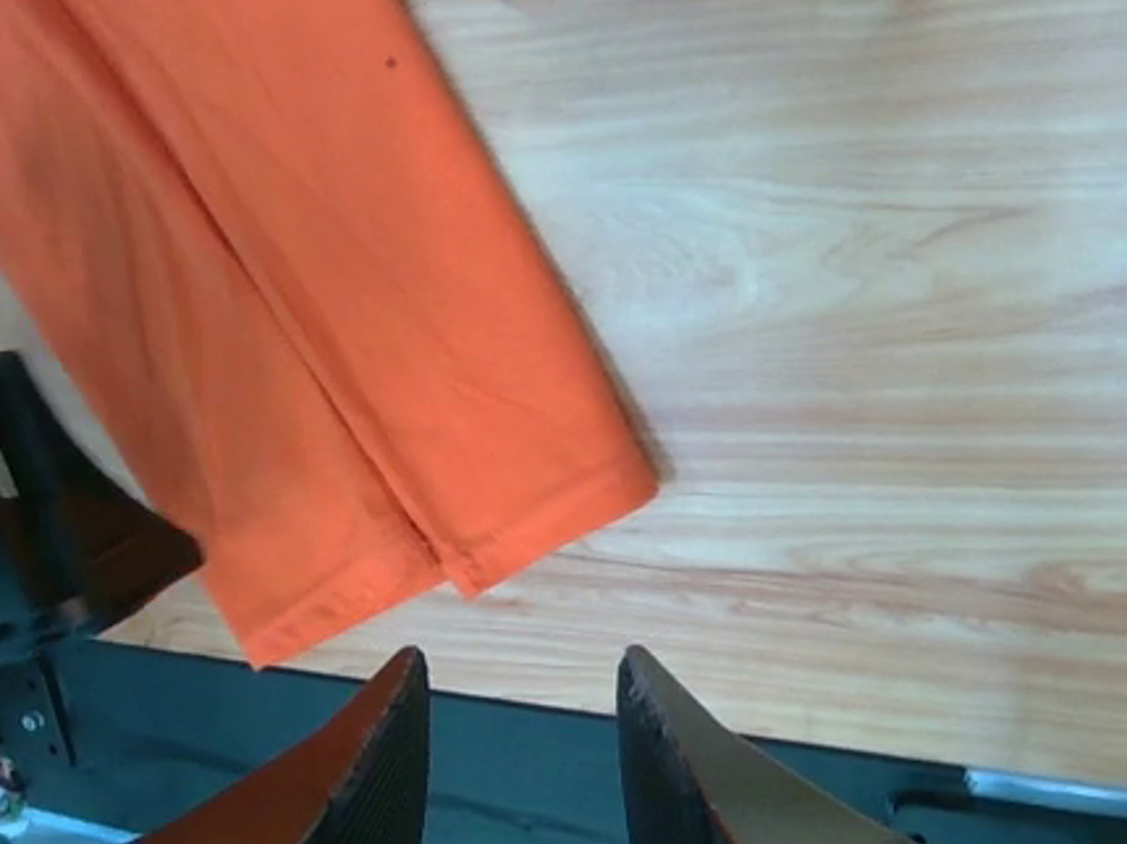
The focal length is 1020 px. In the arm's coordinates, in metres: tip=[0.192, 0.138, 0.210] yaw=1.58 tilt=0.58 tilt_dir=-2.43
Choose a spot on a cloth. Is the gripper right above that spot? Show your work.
Cloth: at (203, 137)
Where the gripper would land: (781, 337)
Offset right in the picture ≈ -0.216 m
Offset up in the picture ≈ 0.055 m
Picture right, in the arm's axes = (cos(yaw), sin(yaw)) = (cos(1.58), sin(1.58)) = (-0.009, 1.000)
Picture up, in the arm's axes = (-sin(yaw), cos(yaw)) = (-1.000, -0.009)
Move = offset right × picture right + offset up × picture up = -0.216 × (-0.009, 1.000) + 0.055 × (-1.000, -0.009) = (-0.053, -0.216) m
New position = tip + move = (0.192, 0.138) + (-0.053, -0.216) = (0.139, -0.078) m
Distance to move = √((-0.053)² + (-0.216)²) = 0.222 m
Lined up (within 0.02 m)? 0.222 ≥ 0.02, so no
